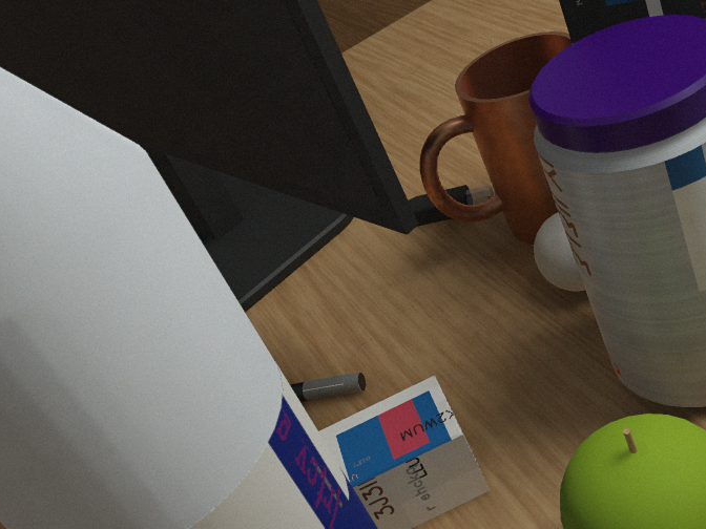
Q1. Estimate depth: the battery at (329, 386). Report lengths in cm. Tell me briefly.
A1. 51.2 centimetres from the camera.

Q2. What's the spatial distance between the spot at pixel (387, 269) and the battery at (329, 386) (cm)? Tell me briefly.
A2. About 10.7 centimetres.

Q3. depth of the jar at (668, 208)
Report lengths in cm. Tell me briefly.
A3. Maybe 34.9 centimetres.

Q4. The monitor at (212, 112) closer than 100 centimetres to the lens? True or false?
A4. True

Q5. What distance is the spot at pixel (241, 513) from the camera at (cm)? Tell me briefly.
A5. Approximately 25.9 centimetres.

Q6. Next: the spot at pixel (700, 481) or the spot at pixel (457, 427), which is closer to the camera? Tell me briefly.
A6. Pretty sure it's the spot at pixel (700, 481).

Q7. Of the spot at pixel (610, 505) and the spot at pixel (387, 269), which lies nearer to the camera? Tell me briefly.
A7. I'd say the spot at pixel (610, 505).

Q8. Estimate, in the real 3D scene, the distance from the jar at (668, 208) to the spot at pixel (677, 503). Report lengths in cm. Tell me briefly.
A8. It's about 10.4 centimetres.

